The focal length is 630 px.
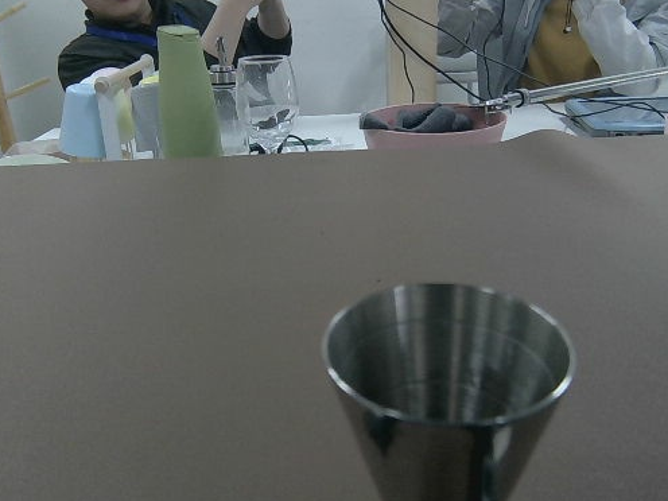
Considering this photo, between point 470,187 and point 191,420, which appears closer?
point 191,420

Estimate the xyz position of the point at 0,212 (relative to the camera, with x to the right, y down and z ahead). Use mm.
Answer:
(-293, -34, 551)

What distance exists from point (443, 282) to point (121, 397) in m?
0.200

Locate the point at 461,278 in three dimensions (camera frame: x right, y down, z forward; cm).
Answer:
(8.1, 1.7, 39.7)

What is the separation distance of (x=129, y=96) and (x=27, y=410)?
60.4 centimetres

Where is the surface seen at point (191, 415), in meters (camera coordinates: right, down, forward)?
(-0.064, 0.075, 0.287)

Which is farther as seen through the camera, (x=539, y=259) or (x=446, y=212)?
(x=446, y=212)

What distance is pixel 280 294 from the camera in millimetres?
389

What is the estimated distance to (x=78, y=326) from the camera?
14.35 inches

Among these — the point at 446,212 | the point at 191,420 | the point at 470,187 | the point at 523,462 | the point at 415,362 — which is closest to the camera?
the point at 523,462

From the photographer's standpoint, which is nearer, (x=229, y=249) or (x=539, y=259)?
(x=539, y=259)

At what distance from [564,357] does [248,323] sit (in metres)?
0.258

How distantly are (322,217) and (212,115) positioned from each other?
0.300 metres

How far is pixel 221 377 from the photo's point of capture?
12.32 inches

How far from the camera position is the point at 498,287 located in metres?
0.384

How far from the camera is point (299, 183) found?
58.5 cm

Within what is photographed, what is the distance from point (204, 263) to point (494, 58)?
53.72 inches

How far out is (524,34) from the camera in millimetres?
1518

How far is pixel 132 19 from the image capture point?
132.5 centimetres

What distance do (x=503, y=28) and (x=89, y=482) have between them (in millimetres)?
1539

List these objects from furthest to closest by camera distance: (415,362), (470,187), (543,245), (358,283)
(470,187) > (543,245) > (358,283) > (415,362)

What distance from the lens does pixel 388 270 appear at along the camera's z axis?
1.351ft

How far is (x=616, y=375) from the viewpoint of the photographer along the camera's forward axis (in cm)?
29.9
